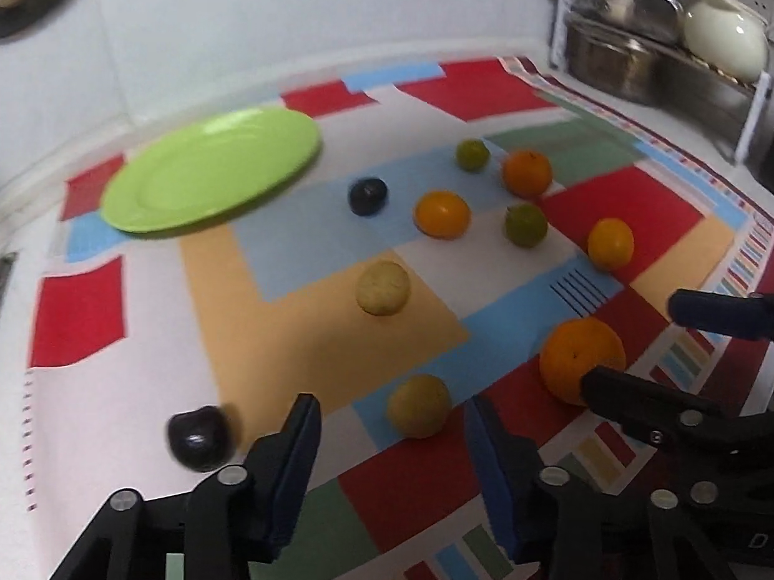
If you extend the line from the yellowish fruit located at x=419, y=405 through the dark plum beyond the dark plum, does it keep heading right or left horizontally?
Left.
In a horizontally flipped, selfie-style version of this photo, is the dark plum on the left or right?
Right.
